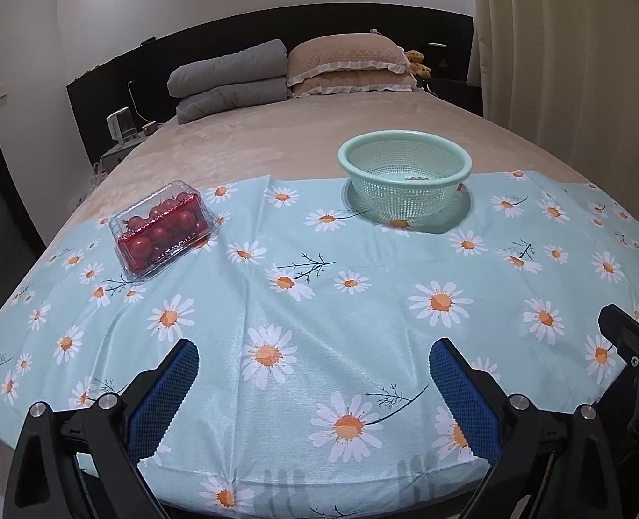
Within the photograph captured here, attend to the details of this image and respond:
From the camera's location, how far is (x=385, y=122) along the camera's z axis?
0.79m

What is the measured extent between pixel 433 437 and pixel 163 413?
8.10 inches

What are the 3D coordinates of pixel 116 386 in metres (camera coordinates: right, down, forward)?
(-0.215, 0.135, 0.228)

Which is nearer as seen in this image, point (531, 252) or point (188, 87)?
point (531, 252)

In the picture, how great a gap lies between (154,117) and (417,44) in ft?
6.05

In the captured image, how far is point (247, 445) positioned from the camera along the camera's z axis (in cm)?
19.8

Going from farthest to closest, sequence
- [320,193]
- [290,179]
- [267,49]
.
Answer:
1. [267,49]
2. [290,179]
3. [320,193]

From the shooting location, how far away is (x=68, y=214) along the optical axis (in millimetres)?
1434

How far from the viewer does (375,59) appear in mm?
1201

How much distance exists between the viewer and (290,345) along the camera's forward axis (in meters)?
0.26

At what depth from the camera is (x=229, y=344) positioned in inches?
10.38

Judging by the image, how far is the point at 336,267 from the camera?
34.1 cm

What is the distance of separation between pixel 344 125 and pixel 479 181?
46.9 cm

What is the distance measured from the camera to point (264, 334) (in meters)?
0.27

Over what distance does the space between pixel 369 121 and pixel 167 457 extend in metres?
0.91

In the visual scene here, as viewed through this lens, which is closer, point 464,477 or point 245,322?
point 464,477

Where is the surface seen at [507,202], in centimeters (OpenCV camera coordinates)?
(31.6, -9.5, 40.3)

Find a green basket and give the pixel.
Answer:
(405,173)
